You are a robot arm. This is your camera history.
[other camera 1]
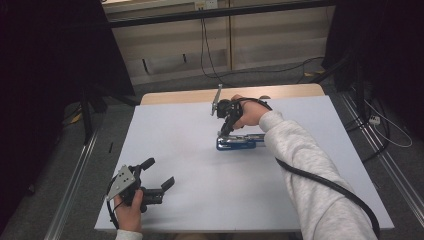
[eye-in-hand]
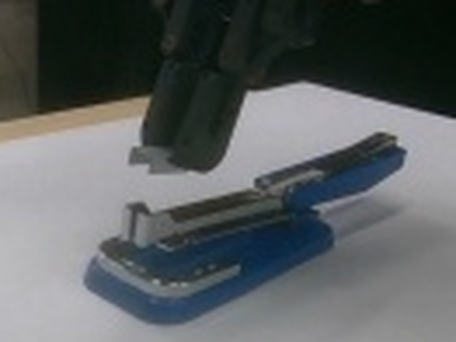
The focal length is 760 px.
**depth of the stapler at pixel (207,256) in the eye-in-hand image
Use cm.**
33.6 centimetres.

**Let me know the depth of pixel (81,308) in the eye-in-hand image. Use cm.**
31.1 centimetres.

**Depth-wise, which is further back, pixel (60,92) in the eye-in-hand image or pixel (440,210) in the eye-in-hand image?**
Pixel (60,92) in the eye-in-hand image.

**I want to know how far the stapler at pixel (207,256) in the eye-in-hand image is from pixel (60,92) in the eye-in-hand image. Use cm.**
122.2 centimetres.

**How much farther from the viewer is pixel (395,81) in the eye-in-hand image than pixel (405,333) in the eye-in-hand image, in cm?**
56.2 centimetres.

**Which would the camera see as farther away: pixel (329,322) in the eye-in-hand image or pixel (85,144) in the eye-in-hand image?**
Pixel (85,144) in the eye-in-hand image.

